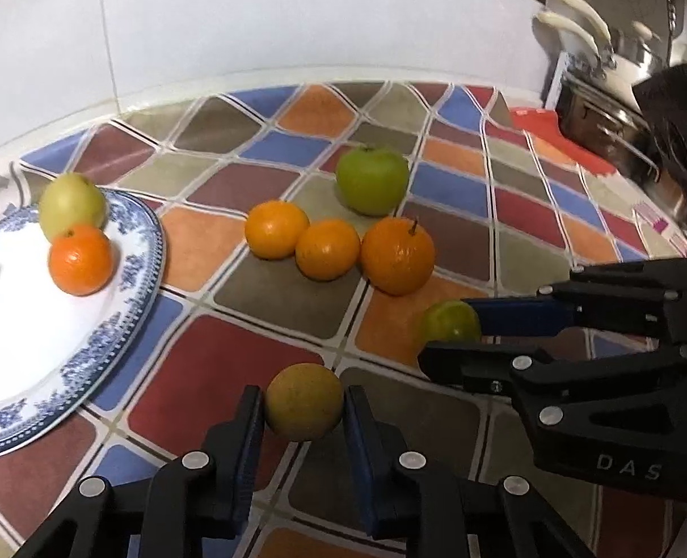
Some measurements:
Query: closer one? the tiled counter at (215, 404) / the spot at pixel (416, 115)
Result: the tiled counter at (215, 404)
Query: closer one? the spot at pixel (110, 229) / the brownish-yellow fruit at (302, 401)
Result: the brownish-yellow fruit at (302, 401)
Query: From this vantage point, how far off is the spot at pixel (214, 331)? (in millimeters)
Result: around 158 millimeters
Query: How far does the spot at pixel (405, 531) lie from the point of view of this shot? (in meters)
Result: around 0.06 meters
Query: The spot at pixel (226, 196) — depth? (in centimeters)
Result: around 24 centimeters
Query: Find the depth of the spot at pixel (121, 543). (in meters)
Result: around 0.05 meters
